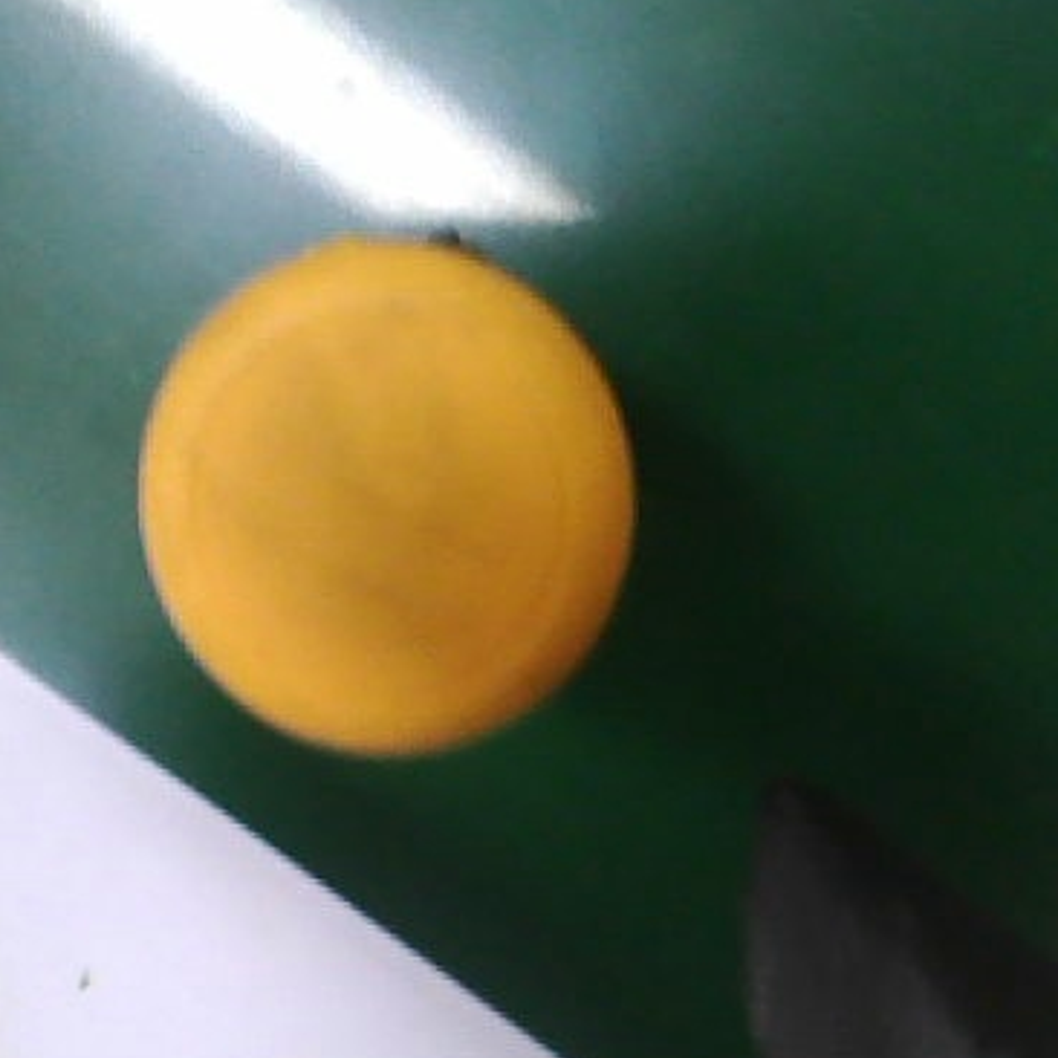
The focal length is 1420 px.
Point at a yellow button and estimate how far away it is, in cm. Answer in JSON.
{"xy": [388, 504], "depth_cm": 12.2}
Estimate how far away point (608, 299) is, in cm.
17.6
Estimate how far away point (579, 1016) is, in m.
0.191
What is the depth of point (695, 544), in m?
0.180
